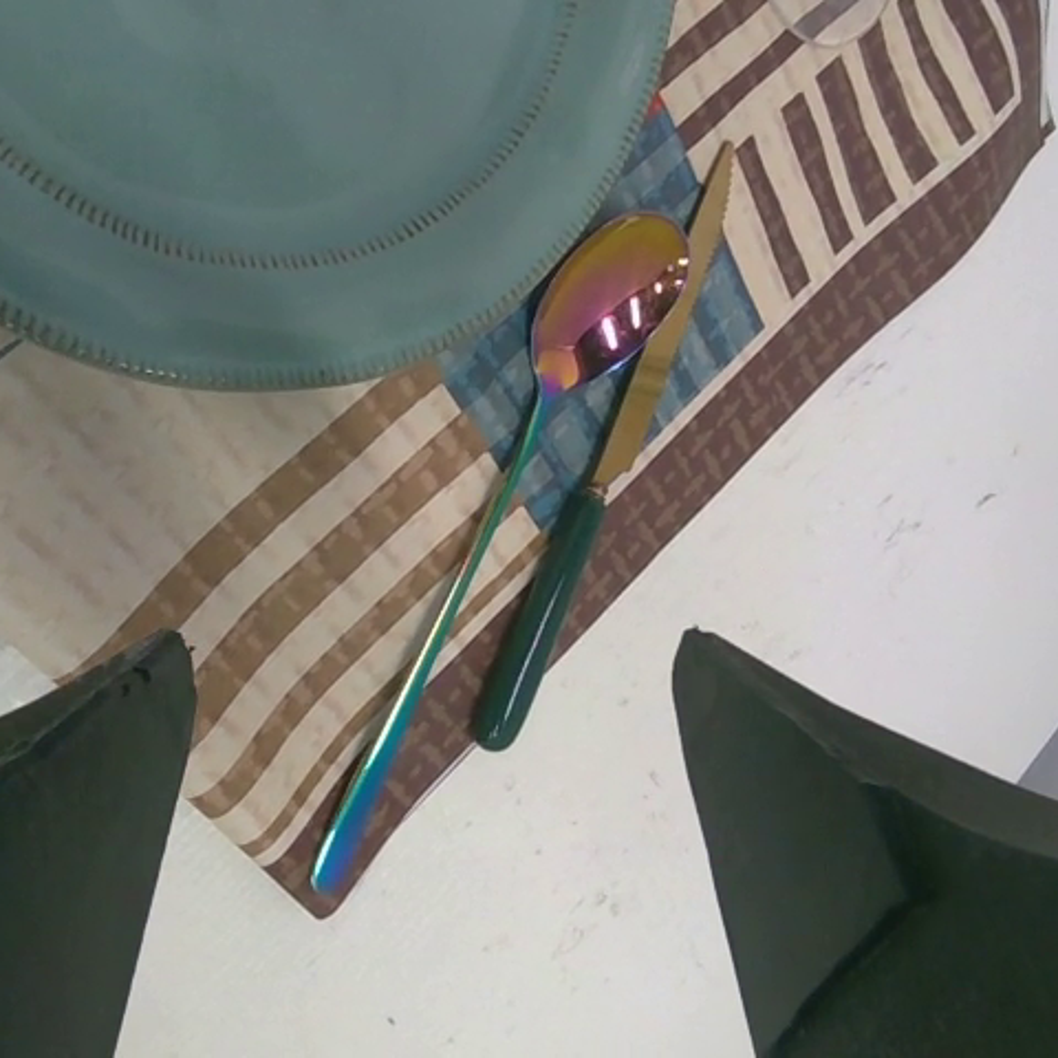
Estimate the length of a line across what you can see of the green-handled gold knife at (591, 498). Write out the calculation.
True size ~ 19.3 cm
Edge pixels: (485, 747), (733, 170)
Size in the image = sqrt((733 - 485)**2 + (747 - 170)**2) = 628 px
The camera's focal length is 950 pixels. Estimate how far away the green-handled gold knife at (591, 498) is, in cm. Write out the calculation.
Depth = focal length * true size / size in the image = 950 * 19.3 / 628 = 29.2 cm
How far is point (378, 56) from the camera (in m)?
0.225
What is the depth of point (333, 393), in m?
0.244
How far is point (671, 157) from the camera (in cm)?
28.2
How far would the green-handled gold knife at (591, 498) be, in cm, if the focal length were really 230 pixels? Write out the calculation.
Depth = focal length * true size / size in the image = 230 * 19.3 / 628 = 7.1 cm
